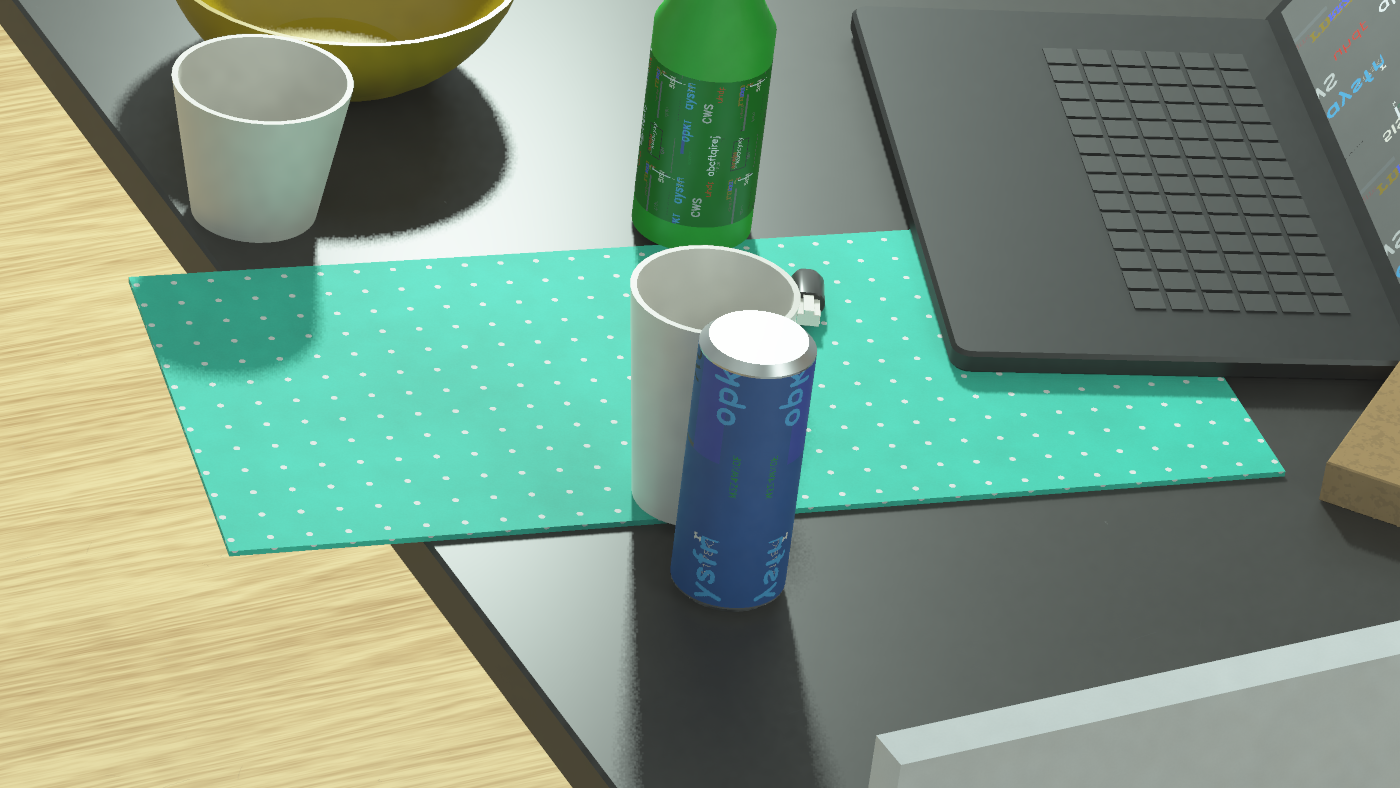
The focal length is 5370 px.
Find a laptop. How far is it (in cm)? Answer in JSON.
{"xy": [1150, 186], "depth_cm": 278.2}
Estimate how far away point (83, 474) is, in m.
3.915
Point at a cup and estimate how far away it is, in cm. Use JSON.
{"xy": [258, 132], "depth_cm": 262.4}
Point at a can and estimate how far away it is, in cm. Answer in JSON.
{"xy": [743, 460], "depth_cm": 239.7}
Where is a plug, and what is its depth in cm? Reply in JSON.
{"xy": [809, 296], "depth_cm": 265.7}
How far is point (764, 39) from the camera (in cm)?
265.4
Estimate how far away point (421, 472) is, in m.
2.511
